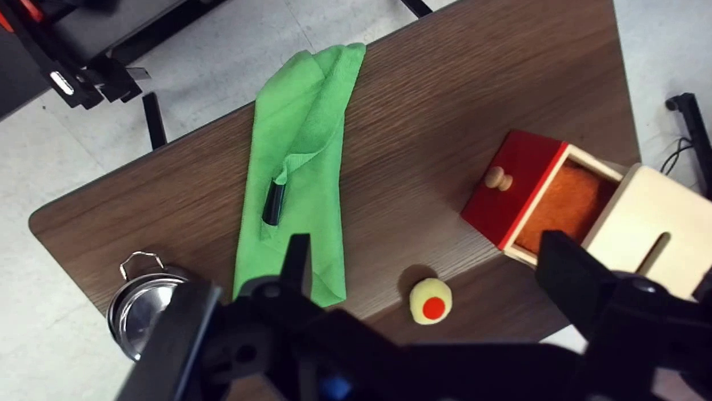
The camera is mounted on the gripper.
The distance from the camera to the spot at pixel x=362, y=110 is 42 cm.
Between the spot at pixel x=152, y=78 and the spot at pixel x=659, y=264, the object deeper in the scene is the spot at pixel x=152, y=78.
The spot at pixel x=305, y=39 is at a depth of 107 cm.
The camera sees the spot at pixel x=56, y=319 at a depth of 116 cm.
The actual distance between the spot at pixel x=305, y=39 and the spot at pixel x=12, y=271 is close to 97 cm.
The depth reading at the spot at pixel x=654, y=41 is 118 cm.
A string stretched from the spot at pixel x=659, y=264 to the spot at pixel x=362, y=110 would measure 34 cm.
